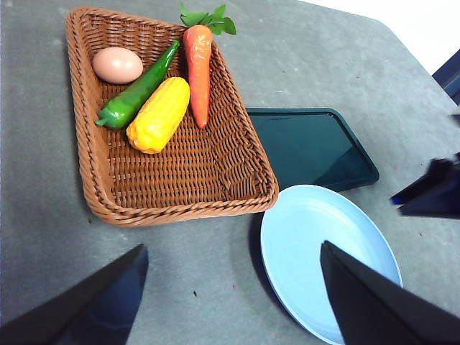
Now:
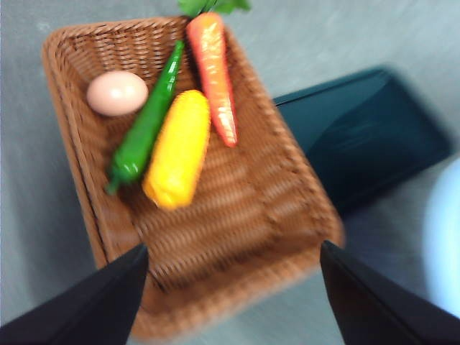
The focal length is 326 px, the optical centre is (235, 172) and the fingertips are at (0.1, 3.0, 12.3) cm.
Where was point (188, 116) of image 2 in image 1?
[174, 90]
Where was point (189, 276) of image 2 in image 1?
[147, 204]
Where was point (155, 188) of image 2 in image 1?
[139, 129]
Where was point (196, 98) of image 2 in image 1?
[182, 81]
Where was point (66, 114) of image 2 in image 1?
[78, 63]
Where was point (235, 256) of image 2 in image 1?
[189, 202]
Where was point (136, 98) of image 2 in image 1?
[132, 73]
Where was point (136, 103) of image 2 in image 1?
[131, 76]
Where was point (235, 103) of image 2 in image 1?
[210, 97]
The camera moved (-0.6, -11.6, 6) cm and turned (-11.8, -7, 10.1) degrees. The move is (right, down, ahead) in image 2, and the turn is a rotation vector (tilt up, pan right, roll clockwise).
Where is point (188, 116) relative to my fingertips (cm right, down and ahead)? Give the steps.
In image 1: (174, 90)
Lens distortion: small
Corrected for the turn = (174, 90) rotated by (11.8, 7, -10.1) degrees = (191, 26)
Parallax in y = 26 - 116 = -90 px
Pixels from centre = 26 - 172 = -146 px
Depth = (focal length * move down - pixels from centre * move ahead) / parallax = (326 * (-11.6) - (-146) * 6) / (-90) = (-3781.6 - (-876)) / (-90) = -2905.6 / (-90) = 32.3 cm
Right of the camera = (x - centre x) * depth / focal length = (188 - 235) * 32.3 / 326 = -4.7 cm
Down from the camera = (y - centre y) * depth / focal length = (116 - 172) * 32.3 / 326 = -5.5 cm
Offset = (right, down, depth) - fingertips = (-4.7, -5.5, 32.3) - (0.1, 3.0, 12.3) = (-4.8, -8.5, 20.0) cm
Between the fingers? no
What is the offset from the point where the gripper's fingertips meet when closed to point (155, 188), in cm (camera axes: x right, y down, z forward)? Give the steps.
In image 1: (139, 129)
Lens distortion: small
Corrected for the turn = (139, 129) rotated by (11.8, 7, -10.1) degrees = (166, 75)
Parallax in y = 75 - 188 = -113 px
Pixels from centre = 75 - 172 = -97 px
Depth = (focal length * move down - pixels from centre * move ahead) / parallax = (326 * (-11.6) - (-97) * 6) / (-113) = (-3781.6 - (-582)) / (-113) = -3199.6 / (-113) = 28.3 cm
Right of the camera = (x - centre x) * depth / focal length = (155 - 235) * 28.3 / 326 = -6.9 cm
Down from the camera = (y - centre y) * depth / focal length = (188 - 172) * 28.3 / 326 = 1.4 cm
Offset = (right, down, depth) - fingertips = (-6.9, 1.4, 28.3) - (0.1, 3.0, 12.3) = (-7.0, -1.6, 16.0) cm
Between the fingers? no
